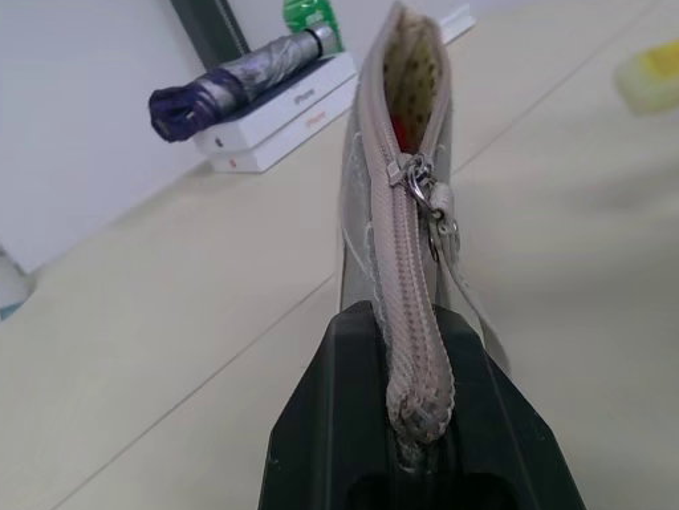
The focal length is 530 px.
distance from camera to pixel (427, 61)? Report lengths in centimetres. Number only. 12.4
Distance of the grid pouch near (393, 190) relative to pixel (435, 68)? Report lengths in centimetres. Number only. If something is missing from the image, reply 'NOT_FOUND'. 5.0
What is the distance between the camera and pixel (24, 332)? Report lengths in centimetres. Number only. 42.1
